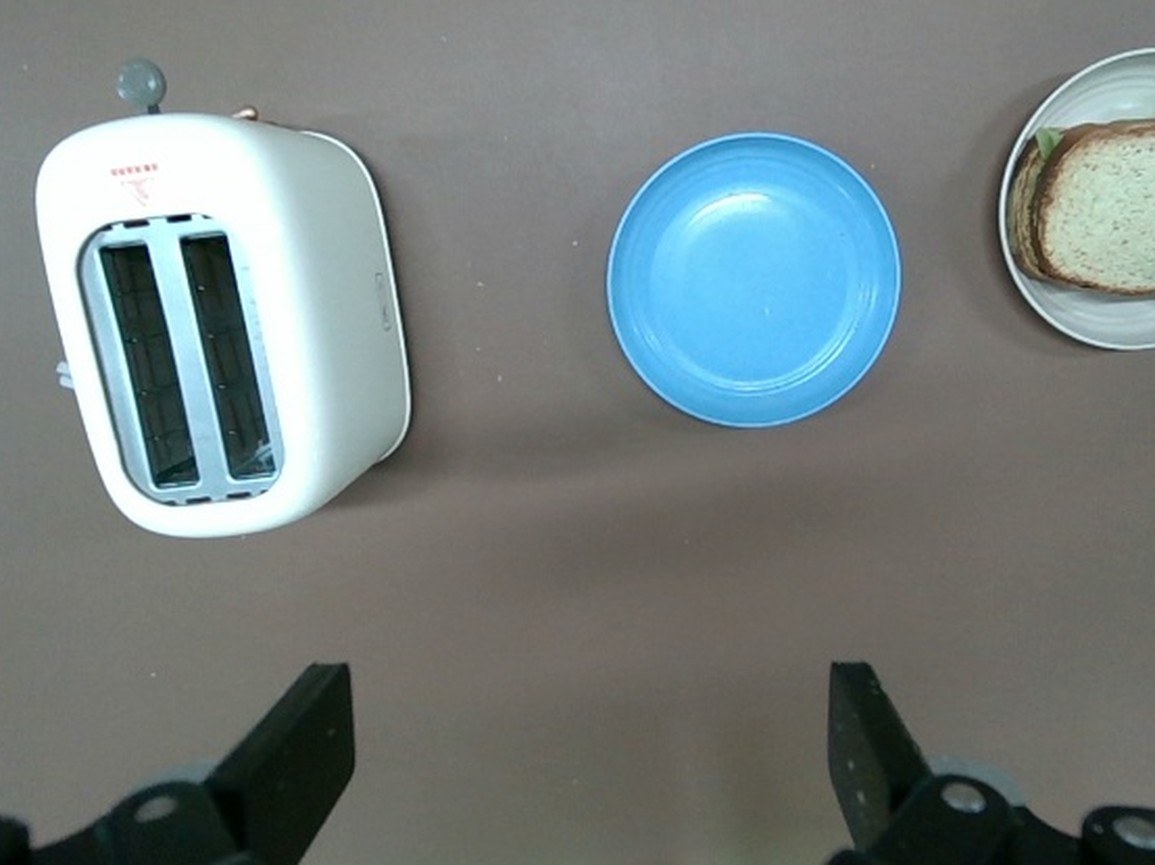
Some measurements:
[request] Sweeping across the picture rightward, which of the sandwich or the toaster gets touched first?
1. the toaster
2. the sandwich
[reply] 1
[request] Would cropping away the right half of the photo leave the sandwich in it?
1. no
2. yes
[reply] 1
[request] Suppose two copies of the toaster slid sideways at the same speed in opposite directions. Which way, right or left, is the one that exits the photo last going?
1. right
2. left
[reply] 1
